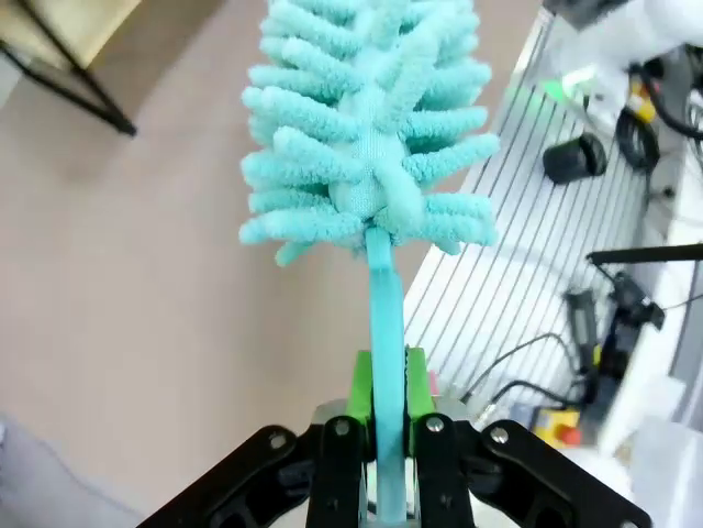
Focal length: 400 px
Input: Please report the distance between the lens and the surface at (x=633, y=94). Report lengths in cm. No need to be exact.
Output: 69 cm
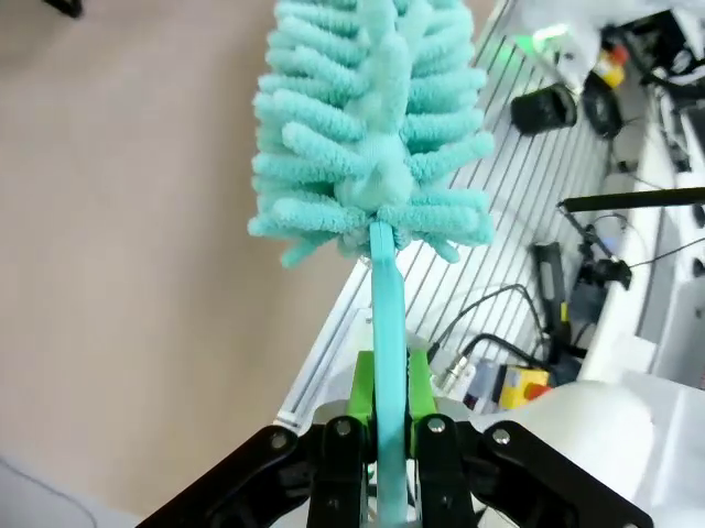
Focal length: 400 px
Input: Please report the distance between the lens and the surface at (x=317, y=180). Report lengths in cm. No need to be exact.
Output: 10 cm
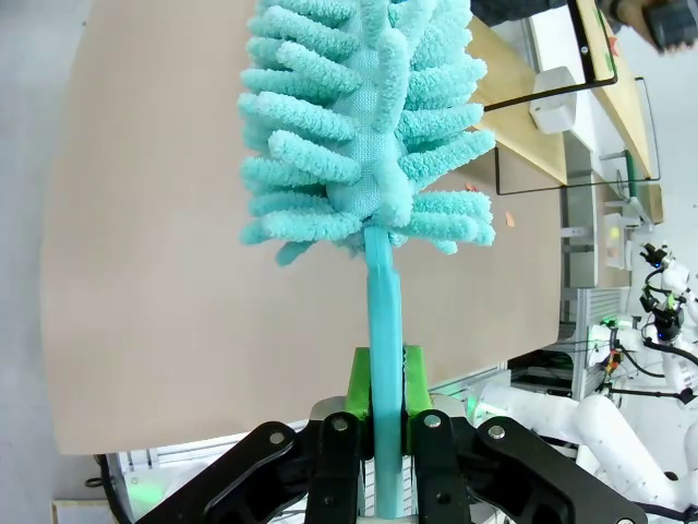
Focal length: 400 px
Input: Please report the distance between the lens and the surface at (x=623, y=105). Report lengths in cm. No need to be exact.
Output: 39 cm
